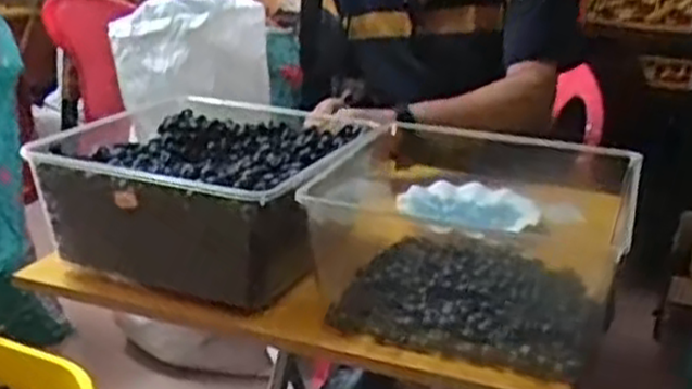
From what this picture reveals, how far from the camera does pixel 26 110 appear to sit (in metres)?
2.77

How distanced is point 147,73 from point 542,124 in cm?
71.2

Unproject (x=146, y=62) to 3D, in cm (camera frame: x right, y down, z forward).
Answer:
(-36.2, -23.9, 156.3)

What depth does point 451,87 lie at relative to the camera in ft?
5.36

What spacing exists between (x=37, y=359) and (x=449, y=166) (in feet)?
2.49

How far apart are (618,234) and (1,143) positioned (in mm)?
1116

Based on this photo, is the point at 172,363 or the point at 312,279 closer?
the point at 312,279

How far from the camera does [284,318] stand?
0.83 m

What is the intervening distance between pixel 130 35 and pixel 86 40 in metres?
0.52

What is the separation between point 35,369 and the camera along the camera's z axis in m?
0.58

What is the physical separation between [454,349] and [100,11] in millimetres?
1492

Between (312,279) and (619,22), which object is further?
(619,22)

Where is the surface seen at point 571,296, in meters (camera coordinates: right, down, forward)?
(0.255, 0.115, 0.962)

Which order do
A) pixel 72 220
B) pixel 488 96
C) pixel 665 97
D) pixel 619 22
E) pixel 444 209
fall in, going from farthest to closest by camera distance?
pixel 665 97 > pixel 619 22 > pixel 488 96 > pixel 444 209 > pixel 72 220

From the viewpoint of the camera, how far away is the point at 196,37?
1.51m

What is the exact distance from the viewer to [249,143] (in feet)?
3.50

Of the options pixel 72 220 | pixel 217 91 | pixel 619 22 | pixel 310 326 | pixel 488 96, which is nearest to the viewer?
pixel 310 326

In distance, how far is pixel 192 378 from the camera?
1.72m

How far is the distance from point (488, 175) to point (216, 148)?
1.303ft

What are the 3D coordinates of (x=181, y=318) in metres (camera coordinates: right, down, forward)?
(-0.168, 0.127, 0.881)

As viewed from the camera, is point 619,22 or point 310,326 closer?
point 310,326

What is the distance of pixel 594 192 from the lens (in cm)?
121.5

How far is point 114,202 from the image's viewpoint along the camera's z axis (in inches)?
34.61
